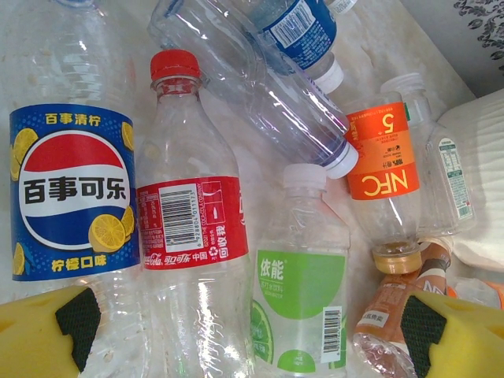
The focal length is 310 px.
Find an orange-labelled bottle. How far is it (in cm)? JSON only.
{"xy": [386, 157], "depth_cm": 25.4}
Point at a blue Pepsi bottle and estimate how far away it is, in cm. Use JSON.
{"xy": [71, 205], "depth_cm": 13.5}
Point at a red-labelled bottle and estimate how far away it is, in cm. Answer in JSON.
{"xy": [189, 220], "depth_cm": 15.9}
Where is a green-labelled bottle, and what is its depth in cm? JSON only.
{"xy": [303, 307], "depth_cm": 19.5}
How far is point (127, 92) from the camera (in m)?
0.165
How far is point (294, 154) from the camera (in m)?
0.241
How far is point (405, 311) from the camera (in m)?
0.092
